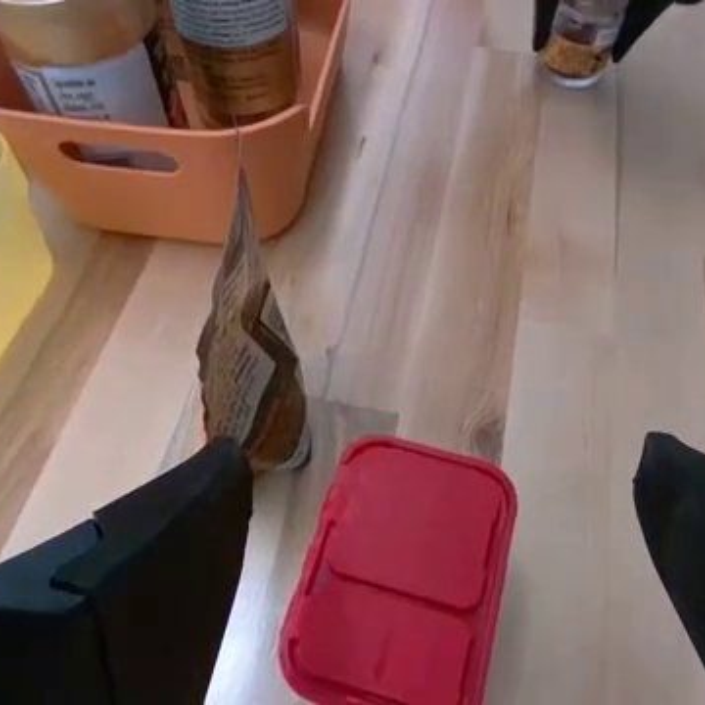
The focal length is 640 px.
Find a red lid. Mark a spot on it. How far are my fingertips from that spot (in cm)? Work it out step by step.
Where the fingertips would meet: at (442, 469), depth ≈ 11.0 cm
Red lid: at (388, 627), depth ≈ 14.6 cm
Ahead = object depth − fingertip depth = 14.6 − 11.0 = 3.6 cm
Right of the fingertips ≈ -0.9 cm
Down from the fingertips ≈ 4.3 cm
Total distance = √(ahead² + right² + down²) = √(3.6² + (-0.9)² + 4.3²) = 5.7 cm
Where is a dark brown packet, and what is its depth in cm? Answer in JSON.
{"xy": [245, 351], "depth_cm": 20.9}
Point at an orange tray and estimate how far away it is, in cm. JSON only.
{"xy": [163, 204], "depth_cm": 27.7}
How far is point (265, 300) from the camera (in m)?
0.222
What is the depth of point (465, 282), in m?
0.303
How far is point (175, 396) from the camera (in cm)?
26.7
